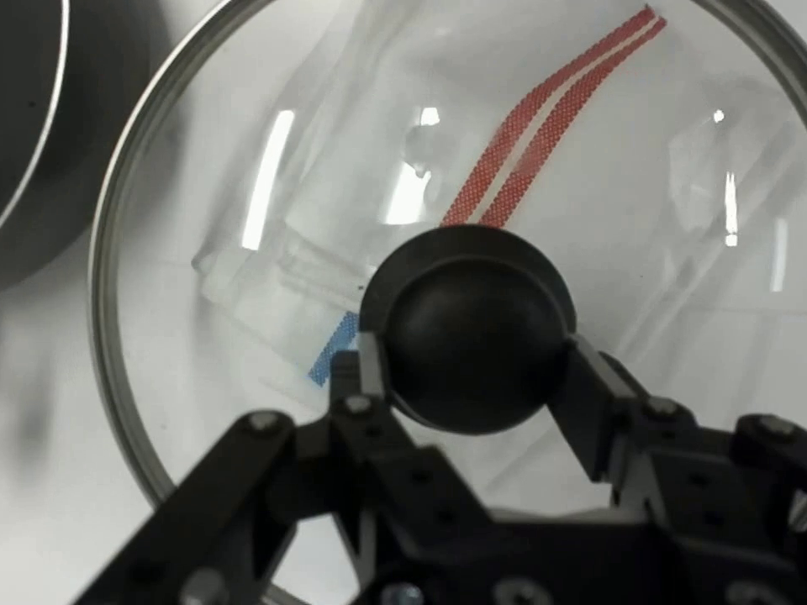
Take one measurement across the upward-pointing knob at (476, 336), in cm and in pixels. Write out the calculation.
Real size: about 5.7 cm
Endpoints: (427, 232), (518, 424)
Apparent size = sqrt((518 - 427)^2 + (424 - 232)^2) = 212 px
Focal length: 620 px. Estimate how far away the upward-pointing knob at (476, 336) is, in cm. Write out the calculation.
Depth = focal length * real size / apparent size = 620 * 5.7 / 212 = 16.7 cm
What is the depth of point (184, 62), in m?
0.205
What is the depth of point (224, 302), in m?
0.304
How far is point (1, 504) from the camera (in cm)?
34.3
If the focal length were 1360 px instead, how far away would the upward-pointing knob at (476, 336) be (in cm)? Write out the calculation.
Depth = focal length * real size / apparent size = 1360 * 5.7 / 212 = 36.6 cm
